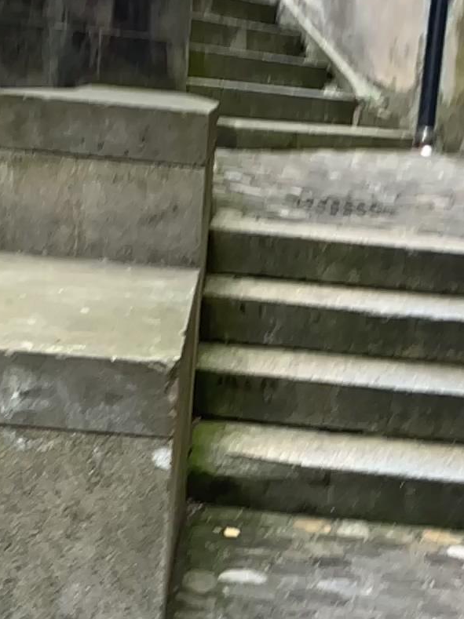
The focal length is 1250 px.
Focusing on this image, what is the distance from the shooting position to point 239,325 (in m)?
3.67

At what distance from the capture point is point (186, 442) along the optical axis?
3.28m

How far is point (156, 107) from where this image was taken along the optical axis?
2836 millimetres

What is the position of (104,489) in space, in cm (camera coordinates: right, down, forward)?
(-19, 27, 190)

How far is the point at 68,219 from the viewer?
2796 mm

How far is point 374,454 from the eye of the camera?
3.26 metres

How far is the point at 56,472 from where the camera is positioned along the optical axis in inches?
74.8

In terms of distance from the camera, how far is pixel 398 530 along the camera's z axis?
302cm

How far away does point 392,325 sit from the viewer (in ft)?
12.1

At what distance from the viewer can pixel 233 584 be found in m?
2.65
